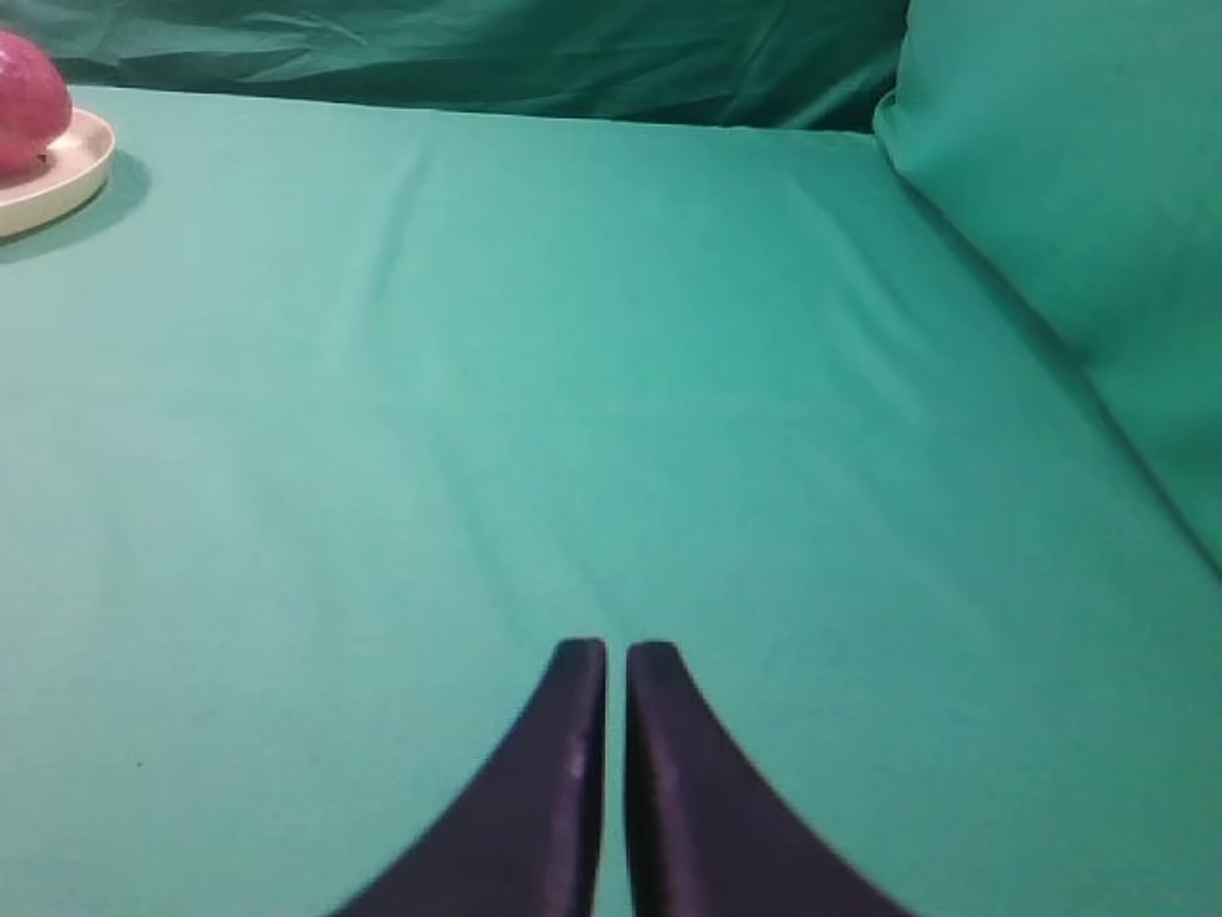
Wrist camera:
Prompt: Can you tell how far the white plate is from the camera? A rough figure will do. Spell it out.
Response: fifty-six centimetres

